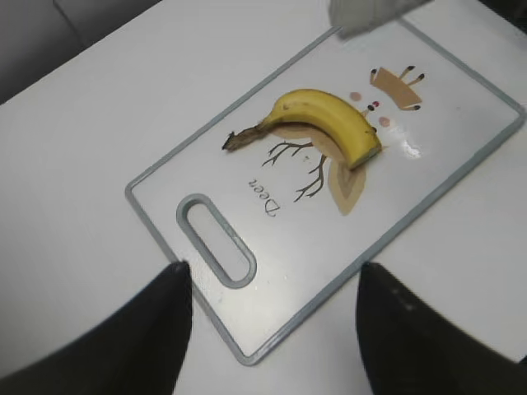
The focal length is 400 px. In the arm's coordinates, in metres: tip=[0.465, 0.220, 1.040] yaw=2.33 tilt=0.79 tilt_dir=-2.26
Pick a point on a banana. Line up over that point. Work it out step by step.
Banana: pixel (319, 109)
Spot straight below the gripper: (304, 342)
Offset right in the picture ≈ 0.023 m
Offset up in the picture ≈ 0.216 m
Picture right, in the arm's axes = (cos(yaw), sin(yaw)) = (cos(2.33), sin(2.33)) = (-0.688, 0.725)
Picture up, in the arm's axes = (-sin(yaw), cos(yaw)) = (-0.725, -0.688)
Move = offset right × picture right + offset up × picture up = 0.023 × (-0.688, 0.725) + 0.216 × (-0.725, -0.688) = (-0.172, -0.132) m
New position = tip + move = (0.465, 0.220) + (-0.172, -0.132) = (0.293, 0.088) m
Length of the move = √((-0.172)² + (-0.132)²) = 0.217 m
Lined up to begin with (within 0.02 m)? 0.217 ≥ 0.02, so no
